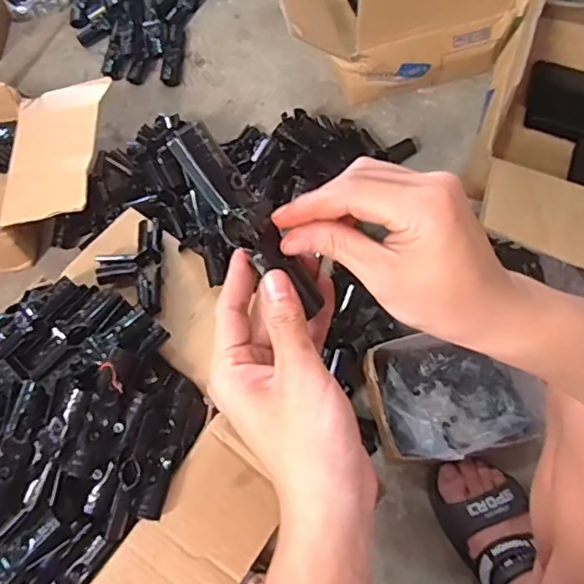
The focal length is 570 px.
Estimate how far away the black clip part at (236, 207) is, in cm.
33.2
